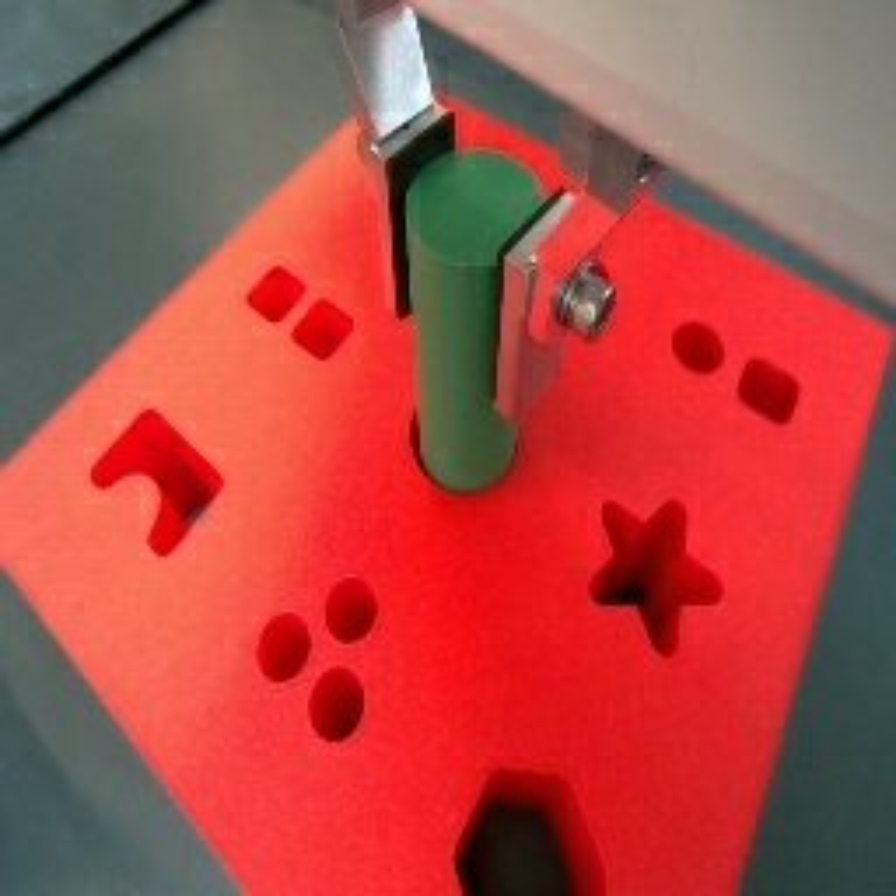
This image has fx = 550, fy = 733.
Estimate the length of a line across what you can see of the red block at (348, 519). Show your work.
Actual size ~ 24.4 cm
Opposite edges: (39, 434), (802, 644)
Size in the image = sqrt((802 - 39)**2 + (644 - 434)**2) = 791 px
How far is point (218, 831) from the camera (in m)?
0.133
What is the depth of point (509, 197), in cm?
12.4
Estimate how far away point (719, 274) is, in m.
0.207
